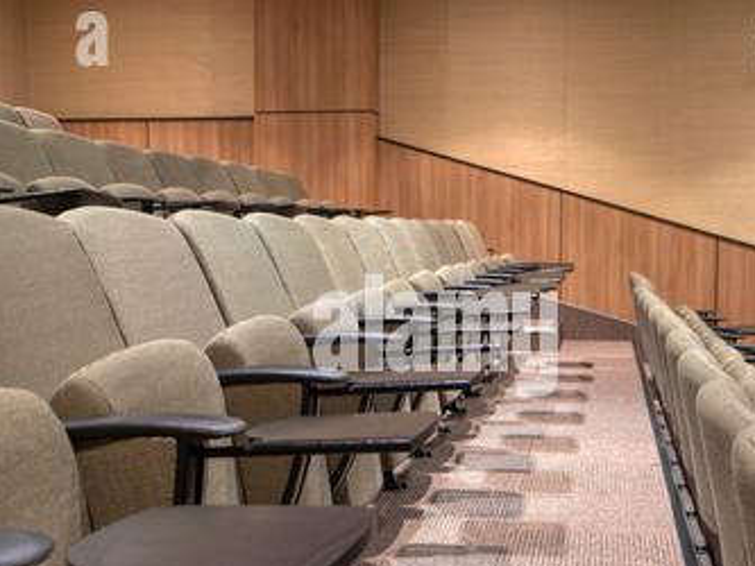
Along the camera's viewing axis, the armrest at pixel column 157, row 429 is 2.87 m out.
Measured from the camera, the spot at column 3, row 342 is 3.03 m away.
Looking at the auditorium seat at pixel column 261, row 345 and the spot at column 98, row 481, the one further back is the auditorium seat at pixel column 261, row 345.
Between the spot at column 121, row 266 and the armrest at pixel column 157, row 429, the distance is 0.90 m.
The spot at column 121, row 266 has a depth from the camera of 3.69 m.
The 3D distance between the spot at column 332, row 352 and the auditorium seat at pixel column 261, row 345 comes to 0.67 m.
